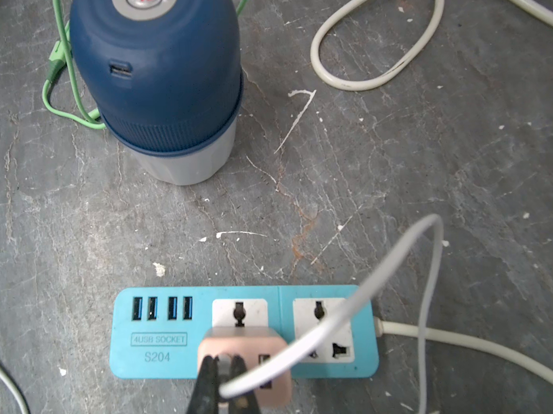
Weighing the spot at <60, 291> against the spot at <494, 199> for camera distance, the nearer is the spot at <60, 291>.
Going straight from the spot at <320, 258> to the spot at <494, 199> covers 14.6 cm.
Seen from the camera, the spot at <413, 135> lies at a depth of 25.1 cm.
Between the spot at <320, 258> and the spot at <249, 401>, the one that lies farther from the camera is the spot at <320, 258>.
The spot at <364, 93> sits 25.7 cm from the camera.
The spot at <479, 353> appears at a camera distance of 20.8 cm.
